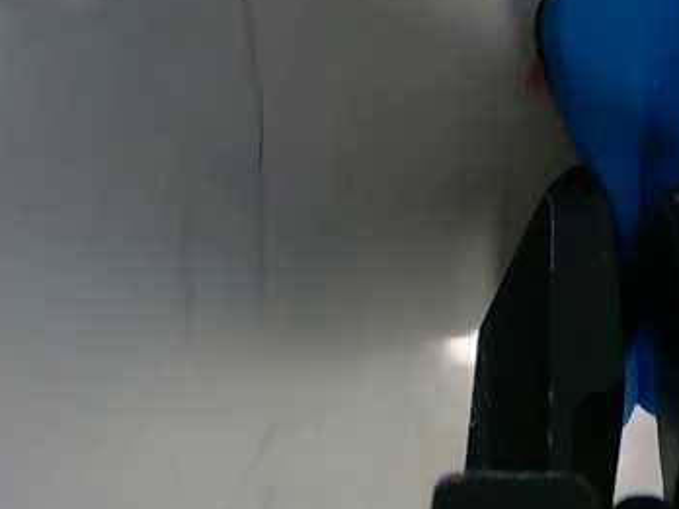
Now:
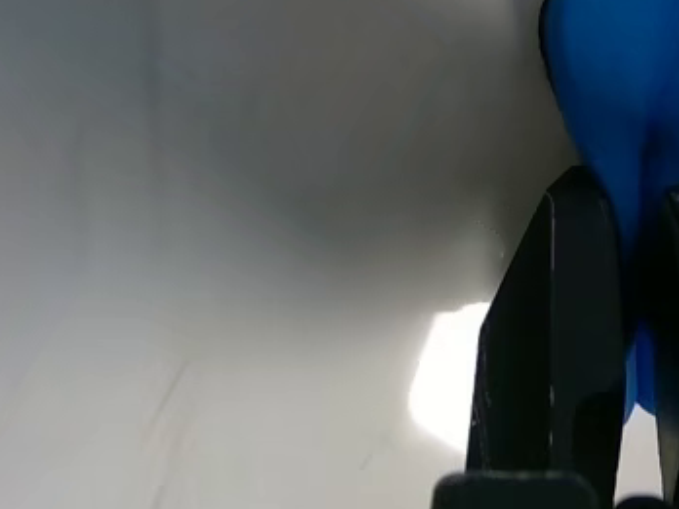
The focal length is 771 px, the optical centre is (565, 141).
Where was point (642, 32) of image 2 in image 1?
moved
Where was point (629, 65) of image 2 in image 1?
moved
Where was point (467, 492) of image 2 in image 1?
on the gripper
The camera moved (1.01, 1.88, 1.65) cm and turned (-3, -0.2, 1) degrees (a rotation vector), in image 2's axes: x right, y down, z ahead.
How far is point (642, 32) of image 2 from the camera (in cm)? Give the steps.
Match in image 1: it moved, so can't triangulate
Depth: about 11.6 cm
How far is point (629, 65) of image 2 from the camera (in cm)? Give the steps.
Match in image 1: it moved, so can't triangulate
Depth: about 11.5 cm
